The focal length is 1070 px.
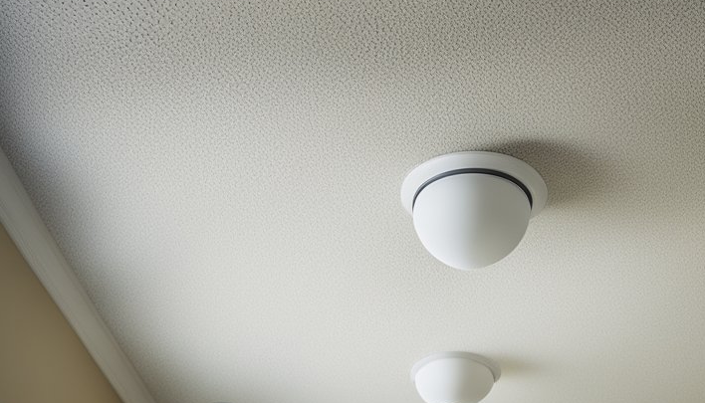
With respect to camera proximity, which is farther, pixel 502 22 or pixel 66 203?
pixel 66 203

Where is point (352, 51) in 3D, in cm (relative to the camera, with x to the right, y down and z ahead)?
(0, -30, 212)

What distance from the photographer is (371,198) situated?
8.54ft

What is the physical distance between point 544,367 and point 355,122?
1513mm

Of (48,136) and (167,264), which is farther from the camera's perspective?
(167,264)

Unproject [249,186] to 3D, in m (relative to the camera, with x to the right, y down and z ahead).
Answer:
(-0.24, -0.04, 2.59)

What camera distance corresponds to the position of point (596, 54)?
2072 mm

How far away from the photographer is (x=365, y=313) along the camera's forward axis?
3.19 metres

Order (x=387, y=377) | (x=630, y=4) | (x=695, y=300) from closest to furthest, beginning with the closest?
(x=630, y=4)
(x=695, y=300)
(x=387, y=377)

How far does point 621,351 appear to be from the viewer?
3.34m

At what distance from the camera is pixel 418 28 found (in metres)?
2.05

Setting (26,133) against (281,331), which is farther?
(281,331)

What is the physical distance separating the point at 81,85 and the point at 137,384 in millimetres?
1738

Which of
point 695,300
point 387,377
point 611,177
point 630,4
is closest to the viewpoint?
point 630,4

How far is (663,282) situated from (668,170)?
59cm

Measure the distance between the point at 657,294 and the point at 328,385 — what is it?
1292mm

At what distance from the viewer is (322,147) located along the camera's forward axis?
243cm

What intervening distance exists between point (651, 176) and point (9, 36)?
4.60 ft

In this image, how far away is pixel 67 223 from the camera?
2817mm

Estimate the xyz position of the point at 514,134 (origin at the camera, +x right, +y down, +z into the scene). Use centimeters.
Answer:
(35, -15, 233)

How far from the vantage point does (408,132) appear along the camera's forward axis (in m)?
2.35

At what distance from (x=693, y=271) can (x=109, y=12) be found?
165 cm

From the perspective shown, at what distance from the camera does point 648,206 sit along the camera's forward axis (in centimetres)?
254
